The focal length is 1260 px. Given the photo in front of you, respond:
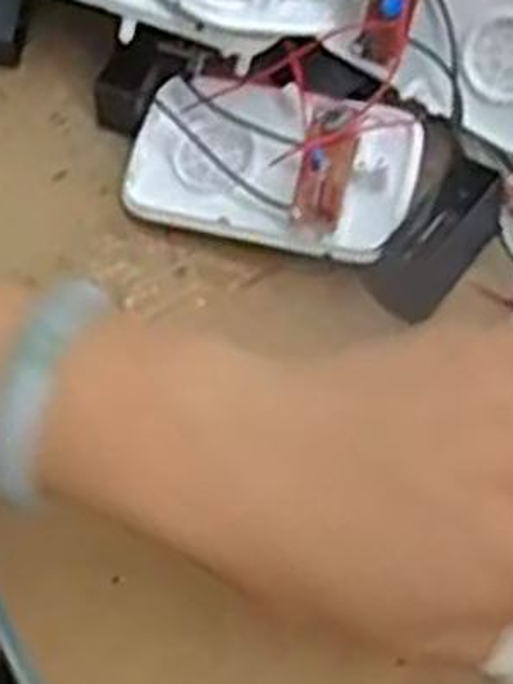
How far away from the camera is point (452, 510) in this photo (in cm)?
30.8

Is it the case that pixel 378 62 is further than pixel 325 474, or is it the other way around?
pixel 378 62

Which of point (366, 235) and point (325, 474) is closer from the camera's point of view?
point (325, 474)

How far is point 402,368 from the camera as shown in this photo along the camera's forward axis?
31.9 cm

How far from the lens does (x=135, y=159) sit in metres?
0.43

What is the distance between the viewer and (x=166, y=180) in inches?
16.82

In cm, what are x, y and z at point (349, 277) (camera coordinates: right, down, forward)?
(3.1, -2.2, 42.4)

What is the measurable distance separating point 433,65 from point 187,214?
0.10m

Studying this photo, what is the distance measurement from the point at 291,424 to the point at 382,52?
164 mm

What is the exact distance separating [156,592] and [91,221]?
0.13 m

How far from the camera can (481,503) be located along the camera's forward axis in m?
0.31

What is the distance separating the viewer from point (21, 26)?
0.45 m

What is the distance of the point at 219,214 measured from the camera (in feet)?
1.37

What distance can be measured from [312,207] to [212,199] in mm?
40

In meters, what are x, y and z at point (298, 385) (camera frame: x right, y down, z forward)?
(0.010, 0.010, 0.311)

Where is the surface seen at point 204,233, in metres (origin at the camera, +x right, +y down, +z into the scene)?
(-0.018, -0.037, 0.424)

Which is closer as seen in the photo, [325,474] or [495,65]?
[325,474]

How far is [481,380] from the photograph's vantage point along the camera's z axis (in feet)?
1.05

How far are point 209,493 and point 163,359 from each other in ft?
0.11

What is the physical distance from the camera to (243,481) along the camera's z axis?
30.7cm

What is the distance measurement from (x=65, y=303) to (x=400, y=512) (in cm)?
9.8
